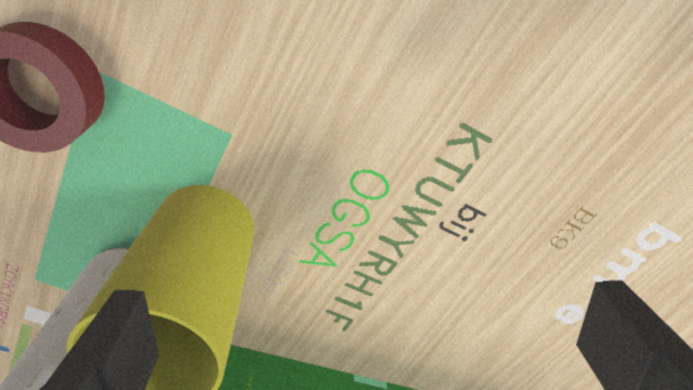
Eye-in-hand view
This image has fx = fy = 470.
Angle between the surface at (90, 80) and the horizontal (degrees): 90
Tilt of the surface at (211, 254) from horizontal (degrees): 88
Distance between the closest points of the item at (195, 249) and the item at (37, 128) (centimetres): 4.8
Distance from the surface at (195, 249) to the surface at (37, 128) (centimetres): 9.2
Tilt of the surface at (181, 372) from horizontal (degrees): 89
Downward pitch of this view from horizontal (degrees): 59
